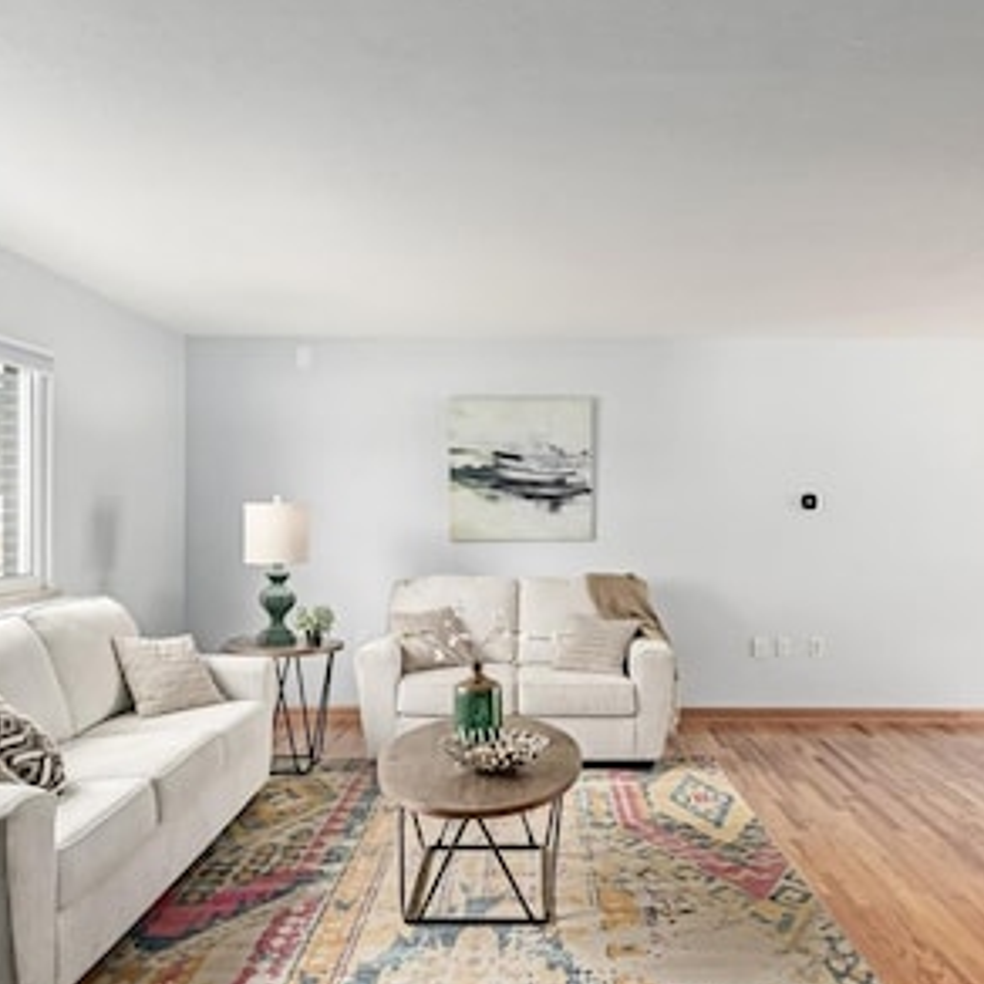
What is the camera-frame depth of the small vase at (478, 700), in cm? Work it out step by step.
Opposite edges: (478, 660), (478, 741)
Physical size across the view ≈ 27.1 cm
Apparent size = 741 - 660 = 81 px
Focal length ≈ 980 px
Depth = focal length × physical size / apparent size = 980 × 27.1 / 81 = 327.9 cm
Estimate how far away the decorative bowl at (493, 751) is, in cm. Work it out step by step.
Opposite edges: (448, 750), (546, 750)
Physical size across the view ≈ 32.2 cm
Apparent size = 546 - 448 = 98 px
Depth = focal length × physical size / apparent size = 980 × 32.2 / 98 = 322.0 cm
